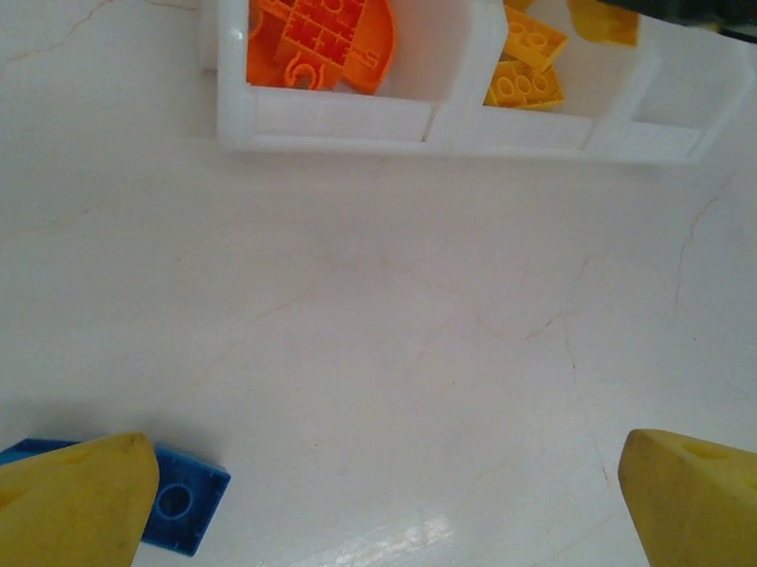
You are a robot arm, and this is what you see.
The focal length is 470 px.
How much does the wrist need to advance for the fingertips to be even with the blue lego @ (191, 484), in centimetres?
5.9 cm
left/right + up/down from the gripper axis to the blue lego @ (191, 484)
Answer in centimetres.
7.6 cm left; 7.8 cm down
